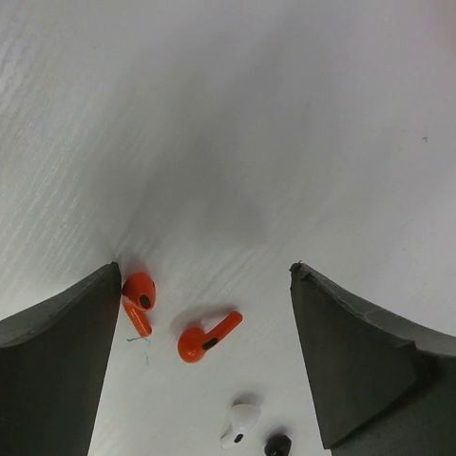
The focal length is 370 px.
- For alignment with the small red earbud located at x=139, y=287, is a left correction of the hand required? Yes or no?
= yes
